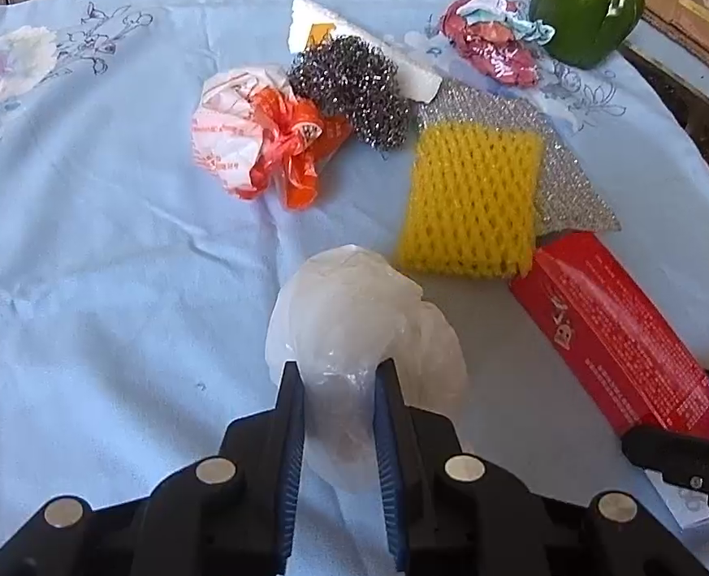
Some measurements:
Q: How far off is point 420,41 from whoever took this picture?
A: ~0.310 m
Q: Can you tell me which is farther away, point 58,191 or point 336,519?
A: point 58,191
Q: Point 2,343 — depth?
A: ~0.157 m
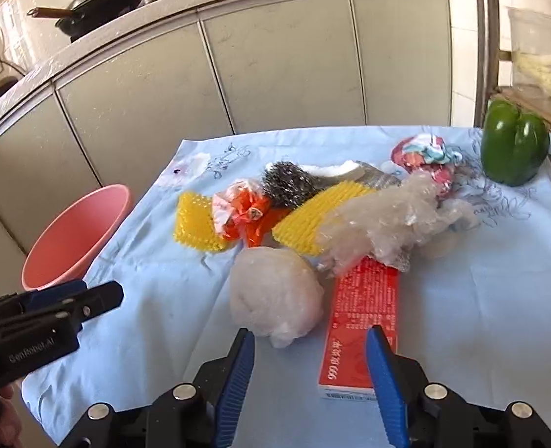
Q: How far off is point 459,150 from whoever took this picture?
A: ~0.302 m
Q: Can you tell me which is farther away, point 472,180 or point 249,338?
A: point 472,180
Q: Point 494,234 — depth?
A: ~0.209 m
